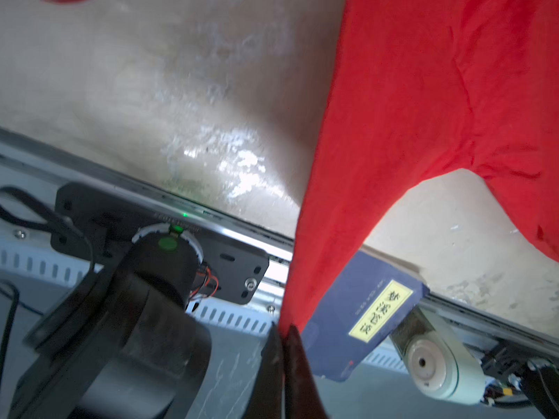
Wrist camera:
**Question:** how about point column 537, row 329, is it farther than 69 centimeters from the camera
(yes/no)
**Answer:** No.

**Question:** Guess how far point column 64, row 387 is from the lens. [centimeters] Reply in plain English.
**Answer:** Looking through the camera, point column 64, row 387 is about 10 centimeters away.

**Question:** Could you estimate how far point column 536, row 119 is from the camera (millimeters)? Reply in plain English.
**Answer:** The z-distance from the camera to point column 536, row 119 is 209 millimeters.

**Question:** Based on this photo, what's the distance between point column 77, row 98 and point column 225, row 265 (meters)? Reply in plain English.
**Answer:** Measured point to point, point column 77, row 98 and point column 225, row 265 are 0.18 meters apart.

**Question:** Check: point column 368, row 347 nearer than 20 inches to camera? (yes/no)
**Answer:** Yes.

